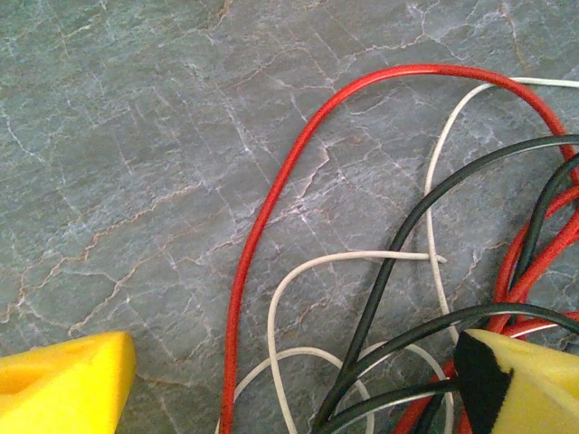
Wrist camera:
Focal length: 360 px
Prompt: How far is the spot at pixel x=143, y=383 from where the picture was taken? Tell me briefly.
Response: 0.10 m, roughly.

Prompt: What's the camera's distance to the spot at pixel x=70, y=225? Answer in a sentence.
Response: It's about 0.11 m away.

Prompt: Give the depth of the spot at pixel x=208, y=60 relative to the camera. Tell me briefly.
Response: Depth: 0.12 m.

